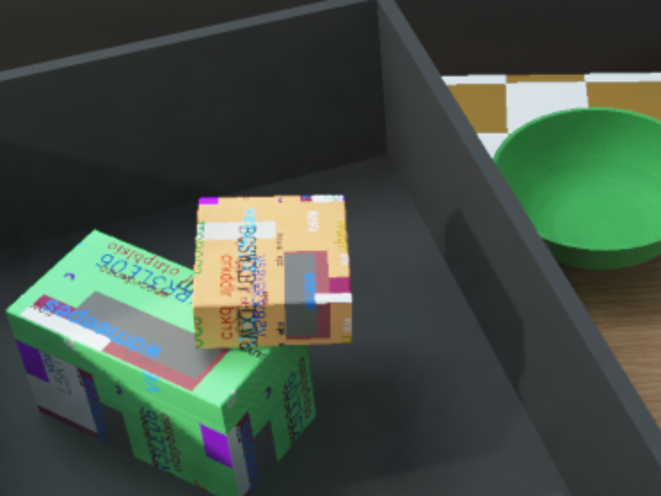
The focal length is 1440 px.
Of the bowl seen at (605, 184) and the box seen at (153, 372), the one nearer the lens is the box.
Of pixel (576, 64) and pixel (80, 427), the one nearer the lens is pixel (80, 427).
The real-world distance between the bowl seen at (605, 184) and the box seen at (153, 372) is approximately 32.6 centimeters.
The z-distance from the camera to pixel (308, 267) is 69.7 centimeters.
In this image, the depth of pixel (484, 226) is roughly 73.9 centimeters.
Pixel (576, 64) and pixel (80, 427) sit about 47.9 centimeters from each other.
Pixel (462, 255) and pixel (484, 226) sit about 6.0 centimeters from each other.
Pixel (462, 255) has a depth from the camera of 79.7 centimeters.
